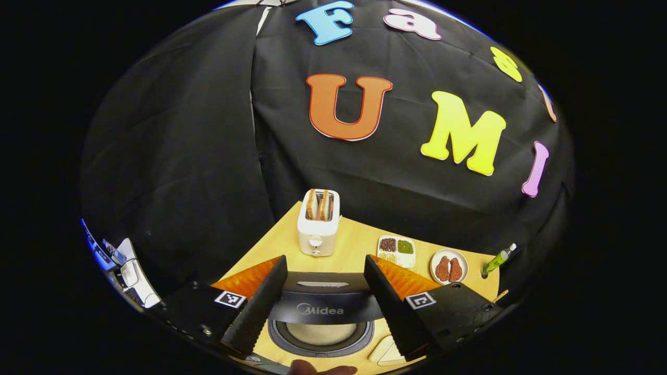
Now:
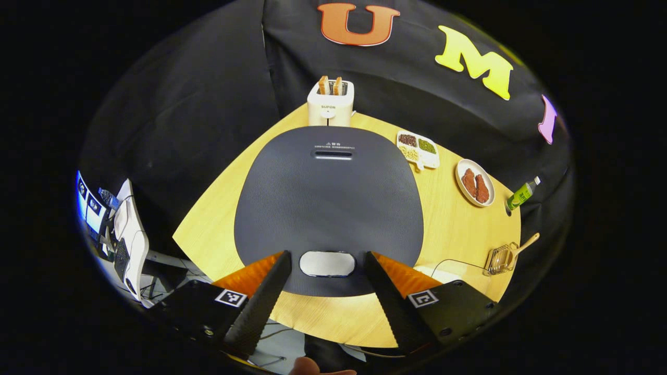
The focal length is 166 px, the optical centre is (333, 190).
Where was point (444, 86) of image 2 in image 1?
[426, 180]
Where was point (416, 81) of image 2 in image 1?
[398, 181]
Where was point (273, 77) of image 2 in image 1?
[265, 167]
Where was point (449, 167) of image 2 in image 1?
[424, 262]
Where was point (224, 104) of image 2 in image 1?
[219, 193]
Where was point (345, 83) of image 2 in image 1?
[331, 197]
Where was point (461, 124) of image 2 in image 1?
[440, 214]
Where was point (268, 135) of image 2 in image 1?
[264, 243]
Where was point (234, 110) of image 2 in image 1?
[228, 199]
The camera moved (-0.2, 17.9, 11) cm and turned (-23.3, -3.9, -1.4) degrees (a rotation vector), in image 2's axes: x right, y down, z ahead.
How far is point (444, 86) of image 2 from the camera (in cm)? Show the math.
Match in image 1: (426, 180)
Lens distortion: too large to triangulate
Depth ≈ 38.1 cm
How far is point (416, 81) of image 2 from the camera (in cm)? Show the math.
Match in image 1: (398, 181)
Lens distortion: too large to triangulate
Depth ≈ 42.0 cm
